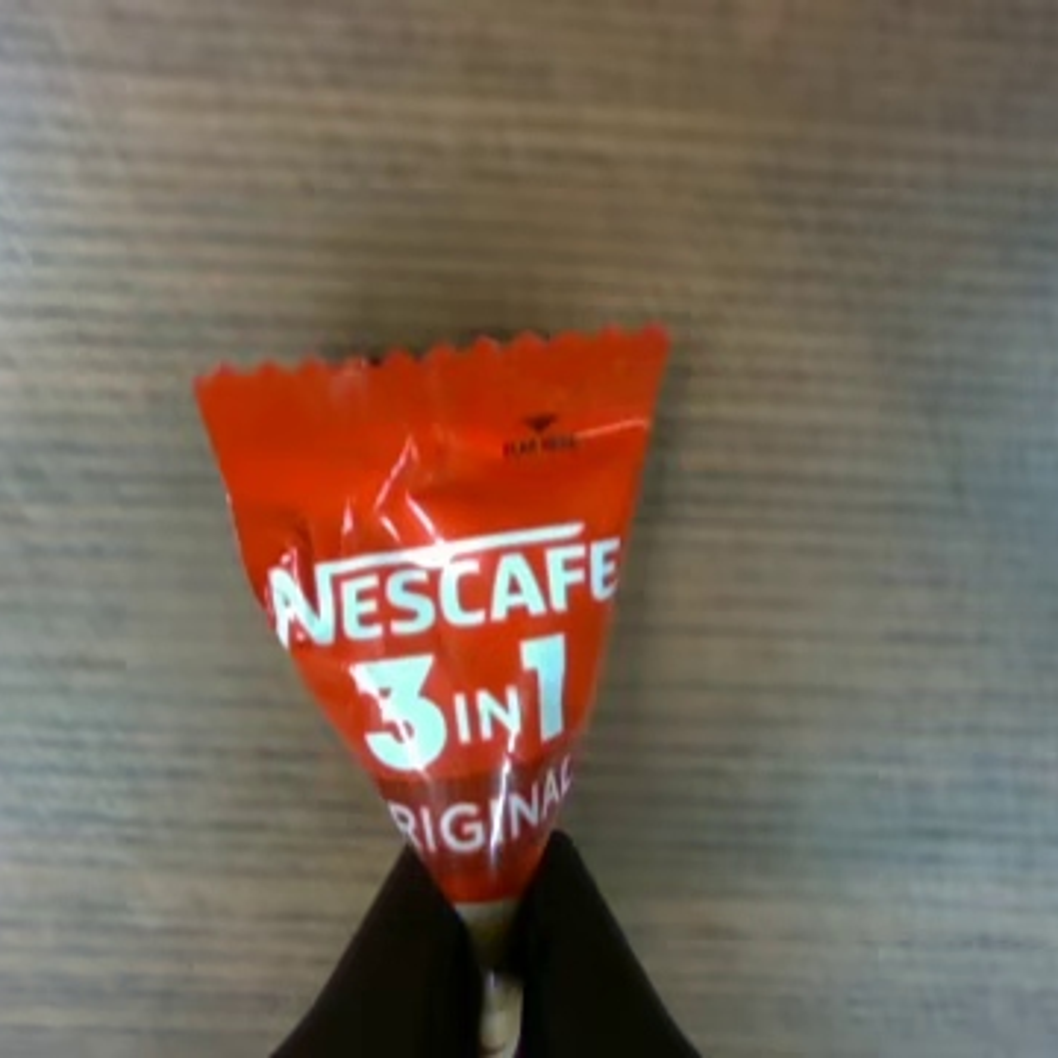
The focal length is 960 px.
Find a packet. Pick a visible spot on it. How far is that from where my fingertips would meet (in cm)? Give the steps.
Where the fingertips would meet: at (491, 875), depth ≈ 9.5 cm
Packet: at (427, 471), depth ≈ 7.2 cm
Forward = object depth - fingertip depth = 7.2 - 9.5 = -2.3 cm
Right of the fingertips ≈ -0.5 cm
Down from the fingertips ≈ -3.9 cm
Straight-line distance = sqrt(forward^2 + right^2 + down^2) = sqrt((-2.3)^2 + (-0.5)^2 + (-3.9)^2) = 4.6 cm
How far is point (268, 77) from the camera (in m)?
0.077
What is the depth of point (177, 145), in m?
0.078
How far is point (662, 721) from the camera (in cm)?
9.5
